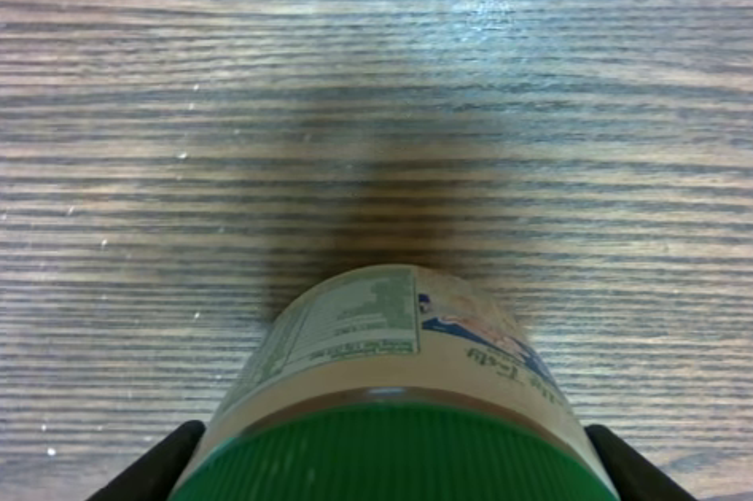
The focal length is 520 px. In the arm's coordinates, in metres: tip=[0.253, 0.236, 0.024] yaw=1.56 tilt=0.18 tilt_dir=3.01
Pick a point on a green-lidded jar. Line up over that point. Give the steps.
Green-lidded jar: pixel (394, 441)
Spot straight below the gripper: (406, 372)
Offset right in the picture ≈ -0.001 m
Offset up in the picture ≈ 0.025 m (as if seen from straight overhead; perspective puts the point's pixel below the landing spot)
Picture right, in the arm's axes = (cos(yaw), sin(yaw)) = (cos(1.56), sin(1.56)) = (0.011, 1.000)
Picture up, in the arm's axes = (-sin(yaw), cos(yaw)) = (-1.000, 0.011)
Move = offset right × picture right + offset up × picture up = -0.001 × (0.011, 1.000) + 0.025 × (-1.000, 0.011) = (-0.025, -0.001) m
Target = tip + move = (0.253, 0.236) + (-0.025, -0.001) = (0.228, 0.235) m
Length of the move = √((-0.025)² + (-0.001)²) = 0.025 m
Lined up already (within 0.02 m)? 0.025 ≥ 0.02, so no
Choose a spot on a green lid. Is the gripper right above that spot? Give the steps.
Green lid: pixel (373, 474)
Spot straight below the gripper: (406, 372)
Offset right in the picture ≈ -0.003 m
Offset up in the picture ≈ 0.024 m (as if seen from straight overhead; perspective puts the point's pixel below the landing spot)
Picture right, in the arm's axes = (cos(yaw), sin(yaw)) = (cos(1.56), sin(1.56)) = (0.011, 1.000)
Picture up, in the arm's axes = (-sin(yaw), cos(yaw)) = (-1.000, 0.011)
Move = offset right × picture right + offset up × picture up = -0.003 × (0.011, 1.000) + 0.024 × (-1.000, 0.011) = (-0.024, -0.003) m
Target = tip + move = (0.253, 0.236) + (-0.024, -0.003) = (0.229, 0.233) m
Length of the move = √((-0.024)² + (-0.003)²) = 0.024 m
Lined up (within 0.02 m)? 0.024 ≥ 0.02, so no
